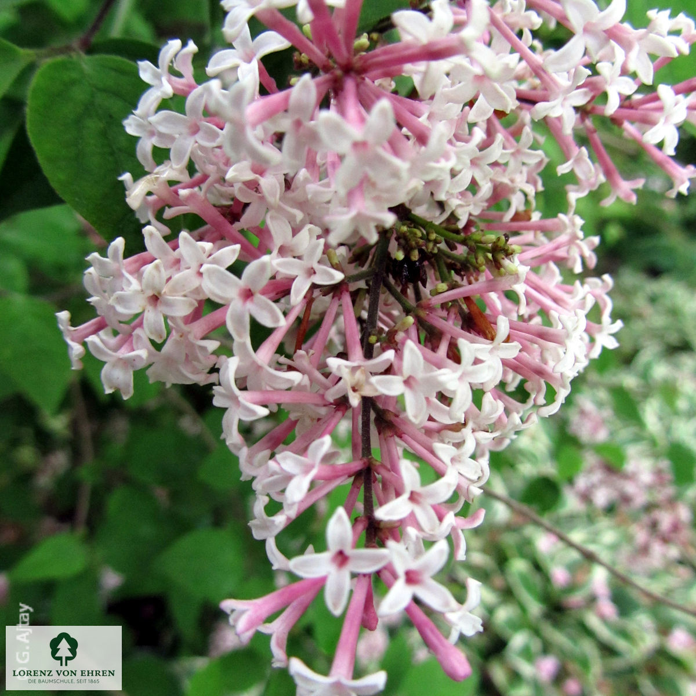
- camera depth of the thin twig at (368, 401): 4.6 inches
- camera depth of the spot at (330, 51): 4.2 inches
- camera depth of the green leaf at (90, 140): 5.2 inches
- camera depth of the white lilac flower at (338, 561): 4.1 inches
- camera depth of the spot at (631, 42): 4.5 inches
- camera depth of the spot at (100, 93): 5.4 inches
